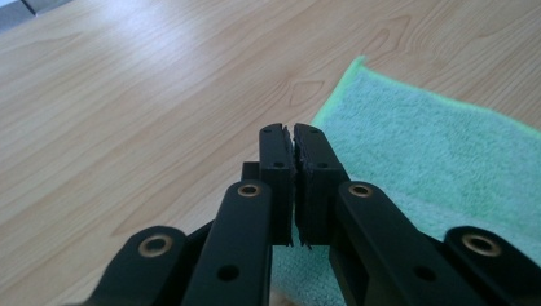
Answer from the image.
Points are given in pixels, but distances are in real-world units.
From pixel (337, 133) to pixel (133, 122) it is 13.0 centimeters.
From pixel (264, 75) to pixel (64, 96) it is 14.0 centimeters.
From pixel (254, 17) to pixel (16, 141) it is 18.7 centimeters.
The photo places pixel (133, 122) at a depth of 18.1 centimeters.
